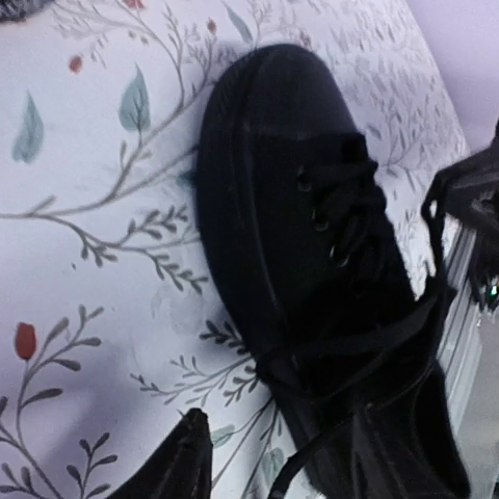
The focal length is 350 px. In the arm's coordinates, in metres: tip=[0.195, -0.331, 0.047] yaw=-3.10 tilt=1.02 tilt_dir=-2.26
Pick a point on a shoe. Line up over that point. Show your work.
Shoe: pixel (303, 254)
Spot straight below the gripper: (193, 399)
Offset right in the picture ~ 0.025 m
Offset up in the picture ~ 0.056 m
Picture right, in the arm's axes = (cos(yaw), sin(yaw)) = (cos(-3.10), sin(-3.10)) = (-0.999, -0.042)
Picture up, in the arm's axes = (-sin(yaw), cos(yaw)) = (0.042, -0.999)
Move = offset right * picture right + offset up * picture up = 0.025 * (-0.999, -0.042) + 0.056 * (0.042, -0.999) = (-0.023, -0.057) m
Target = tip + move = (0.195, -0.331) + (-0.023, -0.057) = (0.172, -0.388) m
Length of the move = sqrt((-0.023)**2 + (-0.057)**2) = 0.061 m
Lined up before moving (within 0.02 m)? 0.061 >= 0.02, so no
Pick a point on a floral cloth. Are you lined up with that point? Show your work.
Floral cloth: pixel (93, 332)
Spot straight below the gripper: (193, 399)
Offset right in the picture ~ -0.039 m
Offset up in the picture ~ 0.025 m
Picture right, in the arm's axes = (cos(yaw), sin(yaw)) = (cos(-3.10), sin(-3.10)) = (-0.999, -0.042)
Picture up, in the arm's axes = (-sin(yaw), cos(yaw)) = (0.042, -0.999)
Move = offset right * picture right + offset up * picture up = -0.039 * (-0.999, -0.042) + 0.025 * (0.042, -0.999) = (0.040, -0.023) m
Target = tip + move = (0.195, -0.331) + (0.040, -0.023) = (0.235, -0.354) m
Length of the move = sqrt(0.040**2 + (-0.023)**2) = 0.046 m
Lined up (within 0.02 m)? 0.046 >= 0.02, so no
